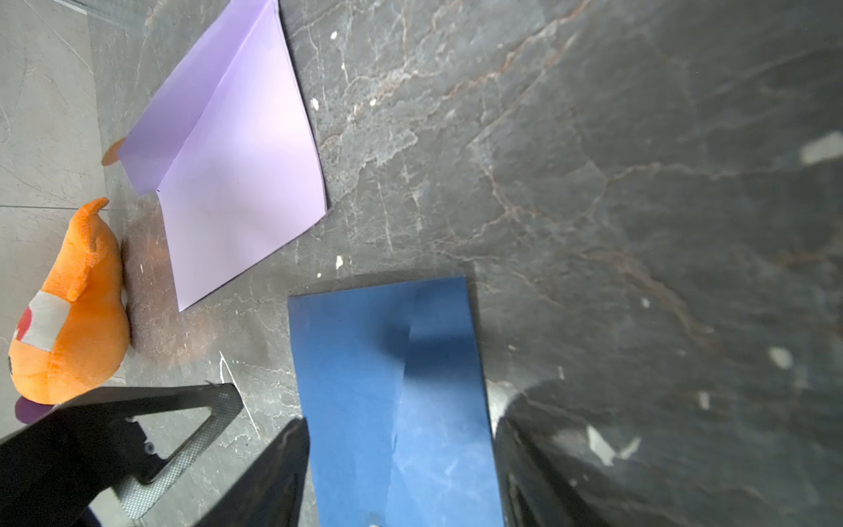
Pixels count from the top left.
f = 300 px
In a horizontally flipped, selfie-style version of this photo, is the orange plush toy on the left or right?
Right
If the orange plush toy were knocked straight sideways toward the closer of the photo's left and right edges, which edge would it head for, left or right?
Left
